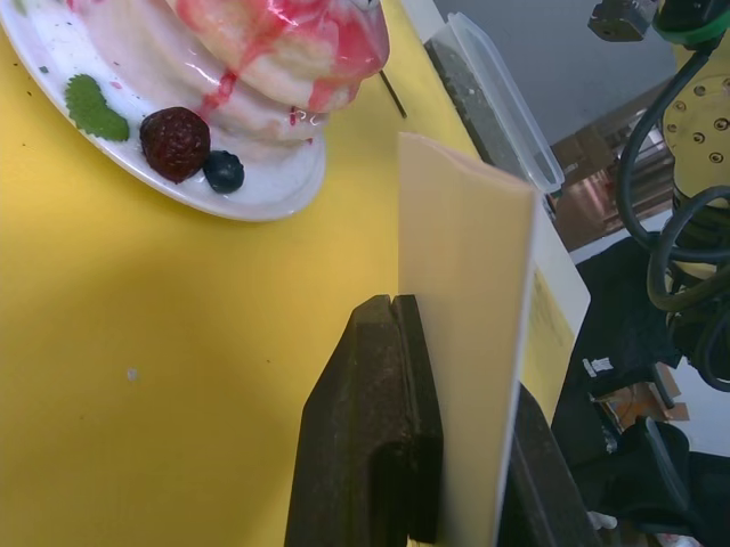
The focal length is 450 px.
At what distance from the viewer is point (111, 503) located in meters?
0.099

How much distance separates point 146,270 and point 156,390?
0.115ft

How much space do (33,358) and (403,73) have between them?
1.167ft

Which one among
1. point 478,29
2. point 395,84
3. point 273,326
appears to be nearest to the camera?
point 273,326

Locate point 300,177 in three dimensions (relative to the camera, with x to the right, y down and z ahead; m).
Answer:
(-0.026, -0.040, 0.182)

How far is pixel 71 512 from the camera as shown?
9.3cm

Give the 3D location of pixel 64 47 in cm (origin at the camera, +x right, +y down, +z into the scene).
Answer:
(-8.1, -6.2, 12.0)

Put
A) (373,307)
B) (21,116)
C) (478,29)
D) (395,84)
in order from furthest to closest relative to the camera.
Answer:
(478,29) > (395,84) > (21,116) > (373,307)

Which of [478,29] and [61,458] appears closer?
[61,458]

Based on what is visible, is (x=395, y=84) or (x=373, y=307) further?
(x=395, y=84)

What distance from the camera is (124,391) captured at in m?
0.110

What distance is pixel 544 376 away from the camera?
13.54 inches

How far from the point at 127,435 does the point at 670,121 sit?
25.2 centimetres

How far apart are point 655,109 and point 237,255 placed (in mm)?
191

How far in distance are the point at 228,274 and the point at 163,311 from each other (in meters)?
0.029

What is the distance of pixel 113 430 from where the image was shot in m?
0.105

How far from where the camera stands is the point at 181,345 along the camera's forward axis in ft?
0.410

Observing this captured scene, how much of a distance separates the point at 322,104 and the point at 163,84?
0.160 feet

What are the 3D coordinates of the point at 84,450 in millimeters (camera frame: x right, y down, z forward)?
(-62, 39, 99)

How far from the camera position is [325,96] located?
5.82 inches

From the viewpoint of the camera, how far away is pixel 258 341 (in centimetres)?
14.5

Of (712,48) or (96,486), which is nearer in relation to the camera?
(96,486)

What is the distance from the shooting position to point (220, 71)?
0.432 ft
